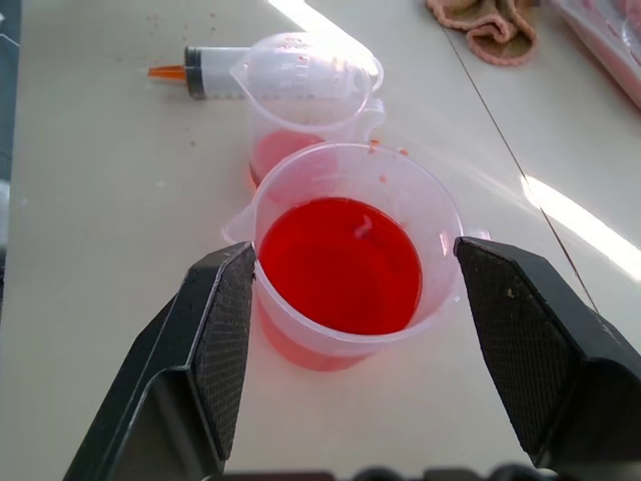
Using depth, how far is the spot at (259, 207) from the spot at (559, 387), in centimetres? Digits only.
13.2

depth from camera for the spot at (184, 162)
(Unit: centimetres) Digits only.
28.5

Based on this photo, what's the distance between the spot at (197, 397) and the syringe at (200, 73), in centimetres? Digits only. If something is missing from the image, reply 'missing'.
27.8

